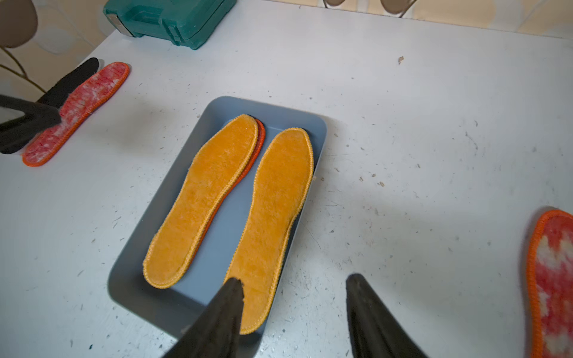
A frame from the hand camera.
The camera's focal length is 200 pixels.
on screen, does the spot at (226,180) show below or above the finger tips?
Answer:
above
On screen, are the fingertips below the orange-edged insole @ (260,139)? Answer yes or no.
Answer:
yes
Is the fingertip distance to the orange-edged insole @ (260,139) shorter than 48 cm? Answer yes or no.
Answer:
yes
